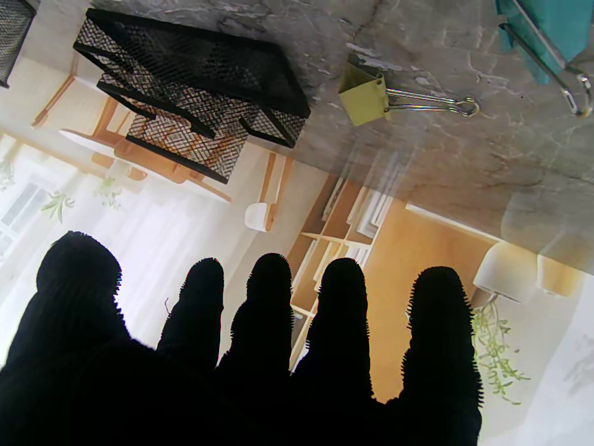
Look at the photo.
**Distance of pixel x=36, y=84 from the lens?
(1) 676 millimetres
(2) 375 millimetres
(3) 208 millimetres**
(1) 676 millimetres

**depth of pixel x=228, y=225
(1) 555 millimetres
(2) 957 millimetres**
(1) 555 millimetres

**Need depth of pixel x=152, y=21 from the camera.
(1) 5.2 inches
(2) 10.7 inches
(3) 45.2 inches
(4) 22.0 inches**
(2) 10.7 inches

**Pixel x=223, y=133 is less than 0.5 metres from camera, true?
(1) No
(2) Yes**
(2) Yes

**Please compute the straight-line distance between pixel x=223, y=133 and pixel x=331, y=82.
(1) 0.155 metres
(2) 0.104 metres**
(2) 0.104 metres

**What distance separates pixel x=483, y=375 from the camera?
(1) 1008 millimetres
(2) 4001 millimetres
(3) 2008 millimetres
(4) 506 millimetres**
(4) 506 millimetres

